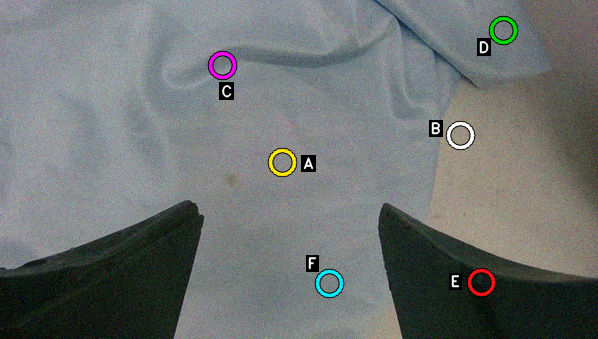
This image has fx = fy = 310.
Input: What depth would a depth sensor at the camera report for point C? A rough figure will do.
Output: Roughly 286 mm from the viewpoint.
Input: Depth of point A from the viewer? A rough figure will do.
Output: Roughly 305 mm.
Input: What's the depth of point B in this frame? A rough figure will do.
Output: It's about 381 mm away.
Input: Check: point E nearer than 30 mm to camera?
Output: No
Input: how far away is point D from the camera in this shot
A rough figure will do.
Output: It's about 331 mm away.
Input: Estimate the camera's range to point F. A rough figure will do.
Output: 319 mm, roughly.
